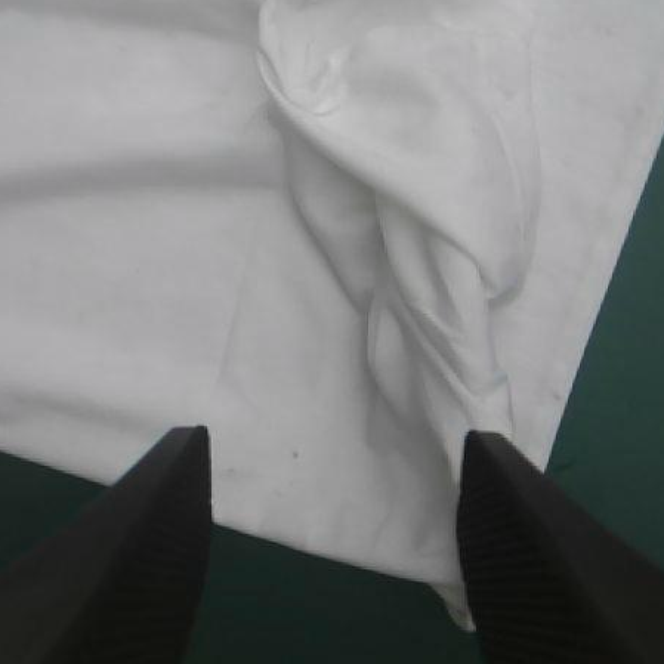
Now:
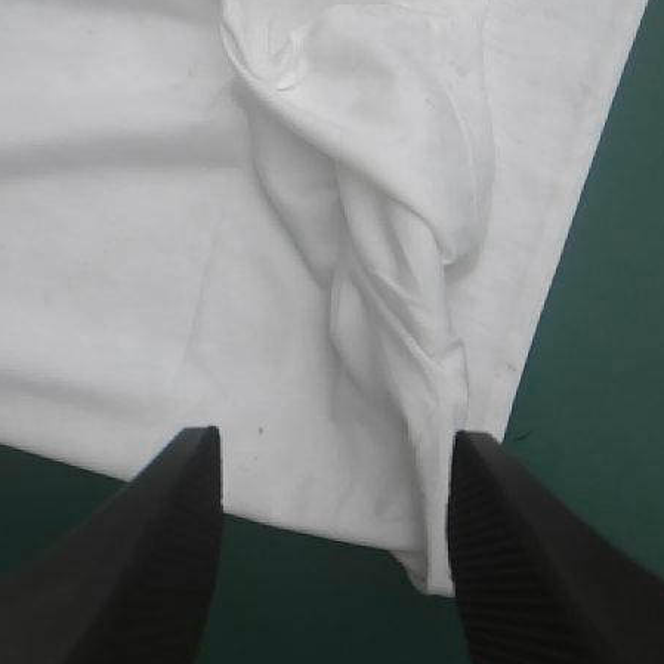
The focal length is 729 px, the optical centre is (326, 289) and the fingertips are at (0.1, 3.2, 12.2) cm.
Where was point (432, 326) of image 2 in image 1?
[475, 363]
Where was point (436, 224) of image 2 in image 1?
[480, 257]
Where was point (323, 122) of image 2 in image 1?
[361, 150]
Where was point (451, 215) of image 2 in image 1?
[496, 248]
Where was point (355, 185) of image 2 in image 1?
[395, 215]
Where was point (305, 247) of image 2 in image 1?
[342, 271]
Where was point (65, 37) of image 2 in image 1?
[95, 54]
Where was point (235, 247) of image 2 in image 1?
[270, 270]
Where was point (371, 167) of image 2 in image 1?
[412, 198]
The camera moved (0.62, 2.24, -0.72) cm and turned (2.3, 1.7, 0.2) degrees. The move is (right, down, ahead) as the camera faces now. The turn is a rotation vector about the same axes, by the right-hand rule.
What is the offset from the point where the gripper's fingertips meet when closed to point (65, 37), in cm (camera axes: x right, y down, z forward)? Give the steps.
Same point in image 1: (95, 54)
Lens distortion: small
Without the rotation = (95, 54) rotated by (-2.3, -1.7, -0.2) degrees = (73, 85)
Parallax in y = 85 − 37 = 48 px
Pixels from centre = 85 − 289 = -204 px
Depth = (focal length × move down − pixels from centre × move ahead) / parallax = (729 × 2.24 − (-204) × (-0.72)) / 48 = (1632.96 − 146.88) / 48 = 1486.08 / 48 = 31.0 cm
Right of the camera ≈ -11.0 cm
Down from the camera ≈ -10.6 cm
From the fingertips = (right, down, depth) − fingertips = (-11.0, -10.6, 31.0) − (0.1, 3.2, 12.2) = (-11.1, -13.8, 18.8) cm
Between the fingers? no
